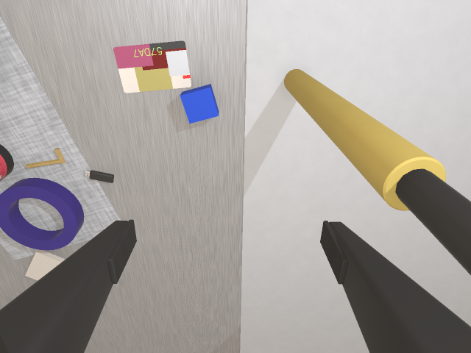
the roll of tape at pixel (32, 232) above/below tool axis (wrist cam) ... Down by 18.9 centimeters
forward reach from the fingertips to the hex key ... 27.1 centimeters
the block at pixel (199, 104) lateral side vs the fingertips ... Left
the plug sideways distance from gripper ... Left by 18.5 centimeters
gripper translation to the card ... Left by 9.3 centimeters, up by 5.1 centimeters, forward by 27.3 centimeters
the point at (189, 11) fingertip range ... 29.7 centimeters
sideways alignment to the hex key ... Left by 25.1 centimeters
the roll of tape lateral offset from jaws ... Left by 30.5 centimeters
